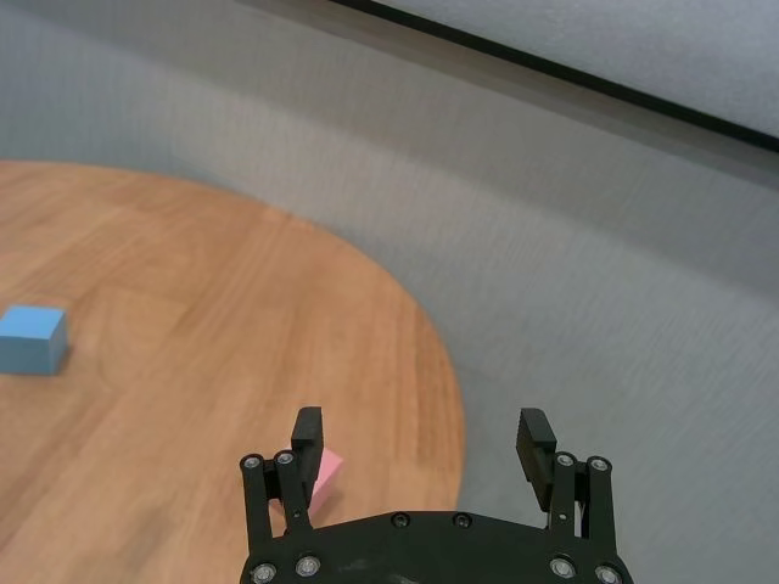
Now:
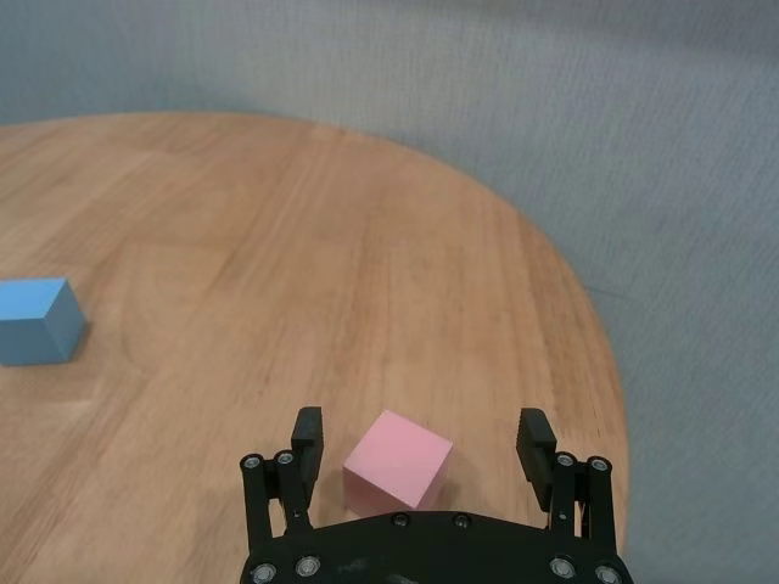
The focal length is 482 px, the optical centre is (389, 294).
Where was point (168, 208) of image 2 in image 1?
[138, 261]
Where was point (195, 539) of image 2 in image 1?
[152, 512]
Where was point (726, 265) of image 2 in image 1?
[567, 366]
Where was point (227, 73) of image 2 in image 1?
[198, 150]
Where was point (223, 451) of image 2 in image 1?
[175, 455]
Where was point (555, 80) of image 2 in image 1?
[457, 211]
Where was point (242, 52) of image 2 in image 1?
[216, 138]
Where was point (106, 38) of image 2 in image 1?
[94, 99]
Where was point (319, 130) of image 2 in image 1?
[270, 212]
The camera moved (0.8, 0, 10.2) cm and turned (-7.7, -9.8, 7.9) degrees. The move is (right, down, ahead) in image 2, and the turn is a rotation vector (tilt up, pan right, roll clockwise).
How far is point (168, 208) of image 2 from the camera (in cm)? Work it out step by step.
Match in image 1: (138, 261)
Lens distortion: small
With the camera's turn undone = (138, 261) rotated by (7.7, 9.8, -7.9) degrees = (226, 227)
Disparity in x = 226 - 168 = 58 px
Pixels from centre = 226 - 389 = -163 px
Depth = (focal length × move right - pixels from centre × move ahead) / disparity = (482 × 0.8 - (-163) × 10.2) / 58 = (385.6 - (-1662.6)) / 58 = 2048.2 / 58 = 35.3 cm
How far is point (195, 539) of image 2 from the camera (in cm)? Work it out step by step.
Match in image 1: (152, 512)
Lens distortion: small
With the camera's turn undone = (152, 512) rotated by (7.7, 9.8, -7.9) degrees = (280, 449)
Disparity in y = 449 - 539 = -90 px
Pixels from centre = 449 - 294 = 155 px
Depth = (focal length × move down - pixels from centre × move ahead) / disparity = (482 × 0 - 155 × 10.2) / (-90) = (0 - 1581) / (-90) = -1581 / (-90) = 17.6 cm
